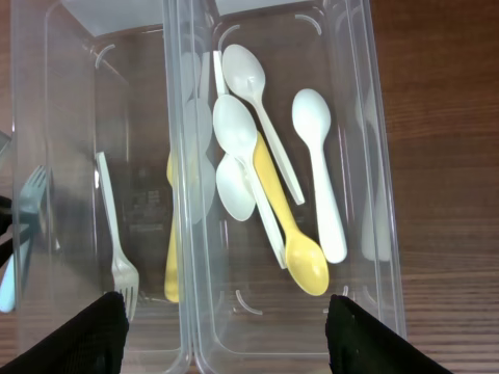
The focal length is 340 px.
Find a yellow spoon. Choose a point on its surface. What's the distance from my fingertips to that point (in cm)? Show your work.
Where the fingertips would meet: at (224, 309), depth ≈ 9.5 cm
Yellow spoon: at (304, 256), depth ≈ 29.1 cm
Forward = object depth − fingertip depth = 29.1 − 9.5 = 19.6 cm
Right of the fingertips ≈ 6.8 cm
Down from the fingertips ≈ 2.6 cm
Total distance = √(forward² + right² + down²) = √(19.6² + 6.8² + 2.6²) = 20.9 cm
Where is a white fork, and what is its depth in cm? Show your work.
Pixel: (126, 274)
Edges: (103, 153), (133, 317)
Span in the image = √((133 − 103)² + (317 − 153)²) = 167 px
Physical span ≈ 16.7 cm
Depth = focal length × physical span ÷ span in the image = 340 × 16.7 ÷ 167 = 34.0 cm
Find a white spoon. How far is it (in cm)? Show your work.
Pixel: (310, 113)
Edges: (308, 90), (329, 261)
Span in the image = √((329 − 308)² + (261 − 90)²) = 172 px
Physical span ≈ 15.4 cm
Depth = focal length × physical span ÷ span in the image = 340 × 15.4 ÷ 172 = 30.4 cm
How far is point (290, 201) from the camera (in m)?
0.312
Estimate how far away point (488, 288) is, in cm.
27.9
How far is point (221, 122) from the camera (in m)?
0.309
